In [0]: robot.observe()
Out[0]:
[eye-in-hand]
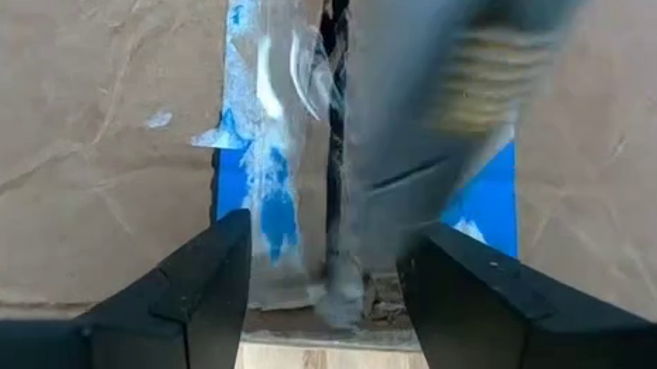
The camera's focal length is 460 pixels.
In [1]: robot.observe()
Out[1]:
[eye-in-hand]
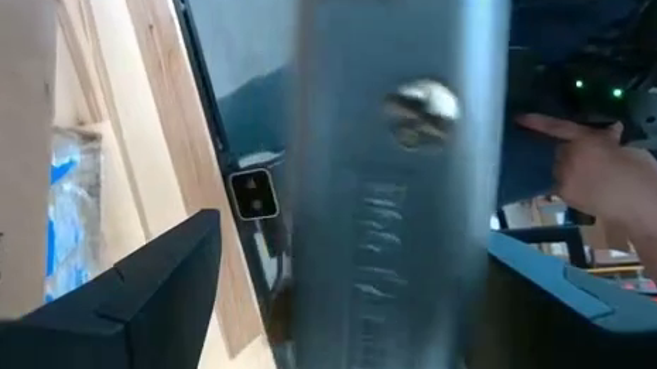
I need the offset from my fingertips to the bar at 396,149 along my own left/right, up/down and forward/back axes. Right by 0.01 m, up by 0.03 m and back by 0.04 m.
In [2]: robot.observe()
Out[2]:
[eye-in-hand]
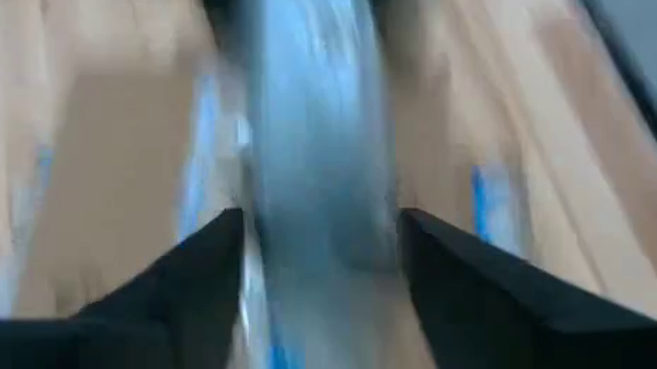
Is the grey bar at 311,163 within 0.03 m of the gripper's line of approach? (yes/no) Yes.
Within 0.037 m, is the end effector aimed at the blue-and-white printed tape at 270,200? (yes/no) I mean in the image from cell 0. Yes.
